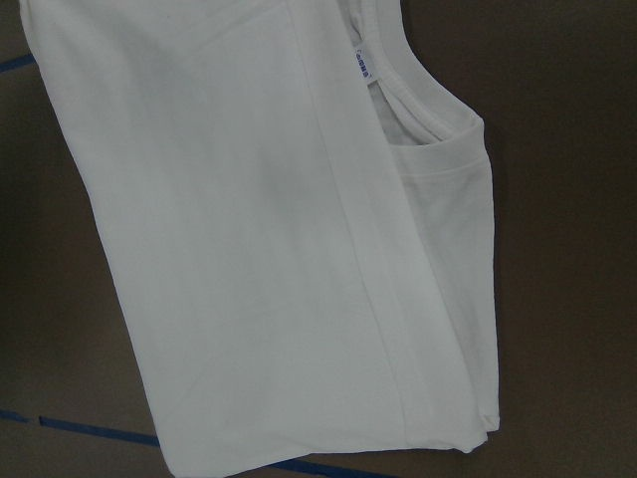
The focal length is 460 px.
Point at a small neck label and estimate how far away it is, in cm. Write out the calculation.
Location: (365, 64)
Edge pixels: (358, 44), (373, 81)
Apparent size = √((373 - 358)² + (81 - 44)²) = 40 px
Physical size ≈ 2.9 cm
Depth = focal length × physical size / apparent size = 460 × 2.9 / 40 = 33.4 cm
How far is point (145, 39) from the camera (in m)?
0.393
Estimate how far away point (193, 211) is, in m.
0.393
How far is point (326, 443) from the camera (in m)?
0.358
